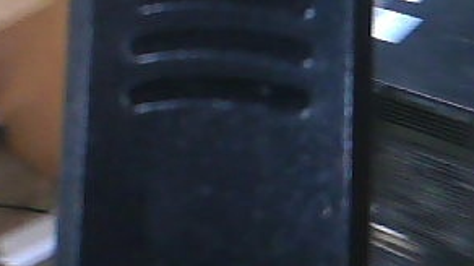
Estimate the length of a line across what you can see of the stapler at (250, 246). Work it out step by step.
Real span: about 3.3 cm
Opposite edges: (58, 245), (363, 248)
Span in pixels = sqrt((363 - 58)^2 + (248 - 245)^2) = 305 px
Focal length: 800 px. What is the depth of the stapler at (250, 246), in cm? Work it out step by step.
Depth = focal length * real span / span in pixels = 800 * 3.3 / 305 = 8.7 cm
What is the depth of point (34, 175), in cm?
183.1
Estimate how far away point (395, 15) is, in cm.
107.2
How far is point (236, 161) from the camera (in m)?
0.084
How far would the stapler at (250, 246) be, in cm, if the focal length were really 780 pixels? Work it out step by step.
Depth = focal length * real span / span in pixels = 780 * 3.3 / 305 = 8.4 cm
